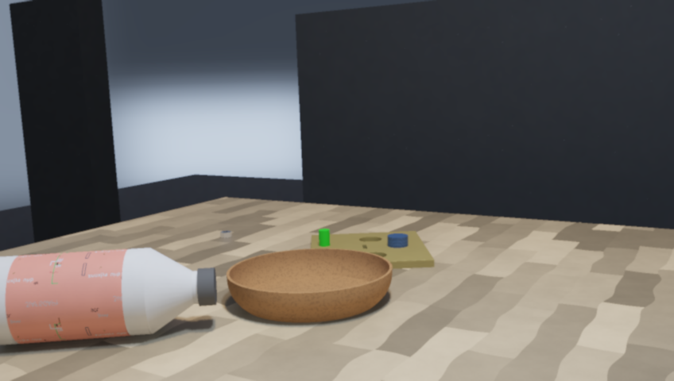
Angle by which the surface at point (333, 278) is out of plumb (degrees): 88
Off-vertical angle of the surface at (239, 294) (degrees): 8
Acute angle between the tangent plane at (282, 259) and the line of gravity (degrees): 7
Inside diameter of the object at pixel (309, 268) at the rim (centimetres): 14.2
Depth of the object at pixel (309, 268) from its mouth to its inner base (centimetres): 2.4
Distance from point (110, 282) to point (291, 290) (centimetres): 17.6
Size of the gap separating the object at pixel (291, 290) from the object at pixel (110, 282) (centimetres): 1.5
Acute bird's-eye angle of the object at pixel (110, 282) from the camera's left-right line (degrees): 7
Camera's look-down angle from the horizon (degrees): 9
